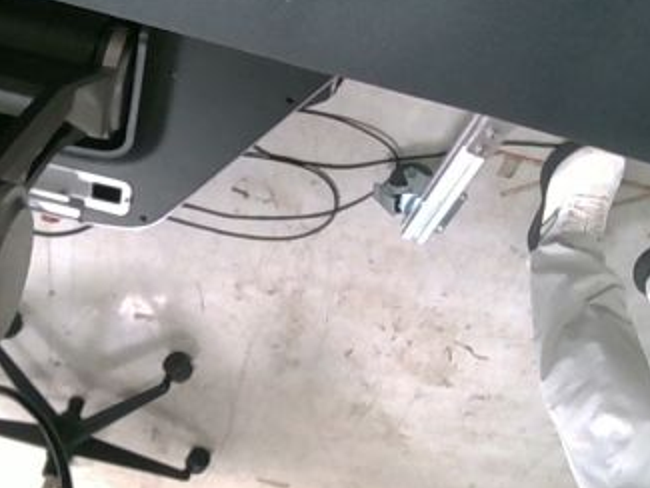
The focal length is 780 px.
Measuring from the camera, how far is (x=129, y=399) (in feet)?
6.182

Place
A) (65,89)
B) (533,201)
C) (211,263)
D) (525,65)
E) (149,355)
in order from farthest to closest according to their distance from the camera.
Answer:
1. (149,355)
2. (211,263)
3. (533,201)
4. (65,89)
5. (525,65)

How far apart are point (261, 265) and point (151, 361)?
18.27 inches

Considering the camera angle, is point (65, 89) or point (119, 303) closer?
point (65, 89)

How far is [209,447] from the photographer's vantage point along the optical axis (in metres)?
2.152

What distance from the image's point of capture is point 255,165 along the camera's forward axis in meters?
1.458

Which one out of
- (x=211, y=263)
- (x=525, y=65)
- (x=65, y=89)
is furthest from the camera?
(x=211, y=263)

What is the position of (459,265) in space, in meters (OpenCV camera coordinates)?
(0.270, 0.044, 1.608)

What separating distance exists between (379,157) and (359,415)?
827mm

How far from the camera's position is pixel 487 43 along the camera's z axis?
0.187 m

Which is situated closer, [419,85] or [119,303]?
[419,85]

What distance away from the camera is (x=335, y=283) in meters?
1.670

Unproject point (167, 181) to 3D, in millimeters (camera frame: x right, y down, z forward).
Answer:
(-206, -82, 992)

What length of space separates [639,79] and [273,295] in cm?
153.6

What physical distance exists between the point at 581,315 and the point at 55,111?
0.846 metres

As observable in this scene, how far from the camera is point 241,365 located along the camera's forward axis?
1.888m

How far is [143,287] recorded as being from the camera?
1.719 metres

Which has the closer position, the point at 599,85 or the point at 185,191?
the point at 599,85

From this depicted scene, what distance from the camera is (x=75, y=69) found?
77.7 centimetres

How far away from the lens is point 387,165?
145.0cm

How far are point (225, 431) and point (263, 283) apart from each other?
606mm

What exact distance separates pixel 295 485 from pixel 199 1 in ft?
7.330

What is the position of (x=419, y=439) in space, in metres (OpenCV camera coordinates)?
(0.246, 0.520, 2.073)
